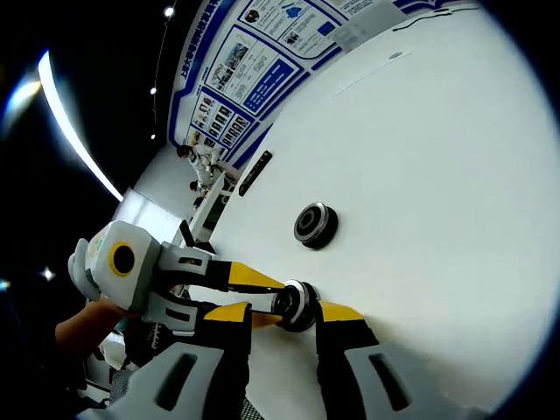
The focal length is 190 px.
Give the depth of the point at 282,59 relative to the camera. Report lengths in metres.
That's 1.580 metres.

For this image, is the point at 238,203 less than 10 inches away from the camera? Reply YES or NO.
NO

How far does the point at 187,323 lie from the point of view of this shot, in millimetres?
Its depth is about 116 millimetres.

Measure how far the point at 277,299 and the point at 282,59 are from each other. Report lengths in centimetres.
Roughly 237.8 centimetres in a straight line.

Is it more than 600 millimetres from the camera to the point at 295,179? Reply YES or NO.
NO

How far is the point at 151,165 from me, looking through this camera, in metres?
Close to 3.448 metres.

